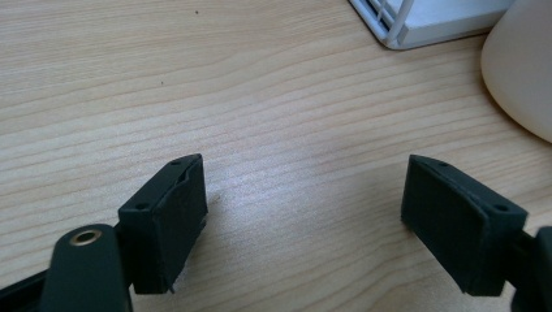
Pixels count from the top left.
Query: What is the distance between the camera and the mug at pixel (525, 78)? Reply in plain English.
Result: Somewhere near 110 mm.
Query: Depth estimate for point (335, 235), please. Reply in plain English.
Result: 100 mm or so.
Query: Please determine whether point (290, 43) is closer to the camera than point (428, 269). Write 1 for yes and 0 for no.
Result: 0
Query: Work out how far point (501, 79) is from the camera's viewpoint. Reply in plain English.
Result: Depth: 119 mm.
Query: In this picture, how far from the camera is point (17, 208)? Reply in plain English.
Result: 104 mm or so.
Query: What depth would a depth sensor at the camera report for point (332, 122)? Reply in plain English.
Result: It's 124 mm away.
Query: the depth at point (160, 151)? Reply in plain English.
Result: Close to 116 mm.
